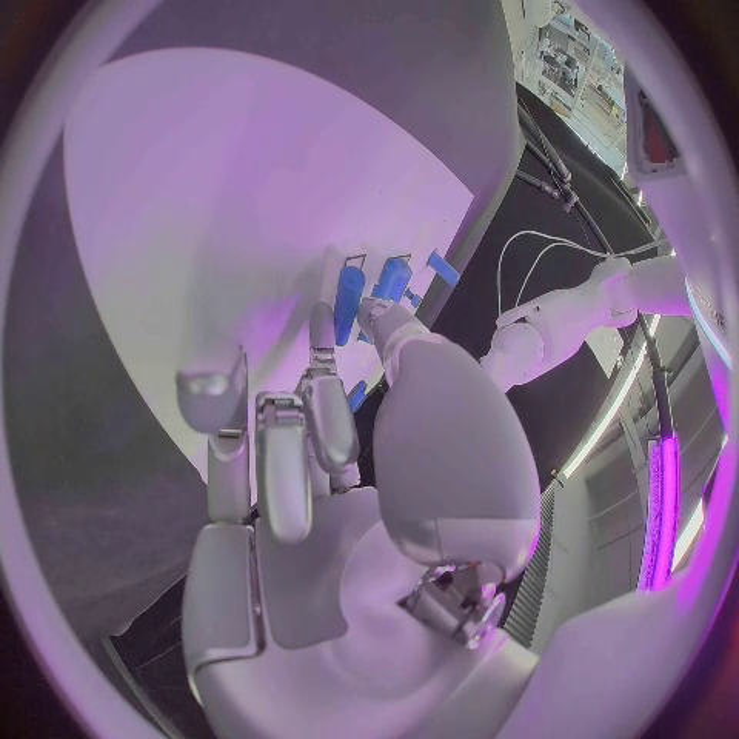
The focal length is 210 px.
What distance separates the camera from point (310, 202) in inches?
3.22

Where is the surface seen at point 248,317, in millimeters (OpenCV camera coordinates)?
(-56, -20, 94)

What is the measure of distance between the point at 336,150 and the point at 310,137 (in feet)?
0.051

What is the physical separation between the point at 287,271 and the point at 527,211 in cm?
78.4

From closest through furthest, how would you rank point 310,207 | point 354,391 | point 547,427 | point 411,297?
point 310,207 → point 411,297 → point 354,391 → point 547,427

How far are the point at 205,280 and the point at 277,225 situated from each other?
0.035 m

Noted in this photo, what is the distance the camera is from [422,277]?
27.6cm

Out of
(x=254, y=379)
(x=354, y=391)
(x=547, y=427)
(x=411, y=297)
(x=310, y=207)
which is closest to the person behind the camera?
(x=310, y=207)

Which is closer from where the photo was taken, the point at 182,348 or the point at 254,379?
the point at 182,348

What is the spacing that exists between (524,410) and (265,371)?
3.829 feet

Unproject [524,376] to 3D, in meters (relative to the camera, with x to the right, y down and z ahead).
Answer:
(0.272, 0.009, 0.288)

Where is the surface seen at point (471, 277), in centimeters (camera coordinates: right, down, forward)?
(39.7, -26.4, 66.6)

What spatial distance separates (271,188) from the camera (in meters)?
0.064

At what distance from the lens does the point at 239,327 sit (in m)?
0.092

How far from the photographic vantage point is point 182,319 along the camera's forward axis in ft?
0.211

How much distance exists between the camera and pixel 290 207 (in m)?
0.076

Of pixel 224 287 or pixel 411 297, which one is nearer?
pixel 224 287

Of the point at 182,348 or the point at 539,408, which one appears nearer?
the point at 182,348

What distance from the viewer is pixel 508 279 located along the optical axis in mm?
595

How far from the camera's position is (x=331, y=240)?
0.107 meters

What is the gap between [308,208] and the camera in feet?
0.273

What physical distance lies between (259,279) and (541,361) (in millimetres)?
400

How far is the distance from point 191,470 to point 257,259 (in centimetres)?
13.6
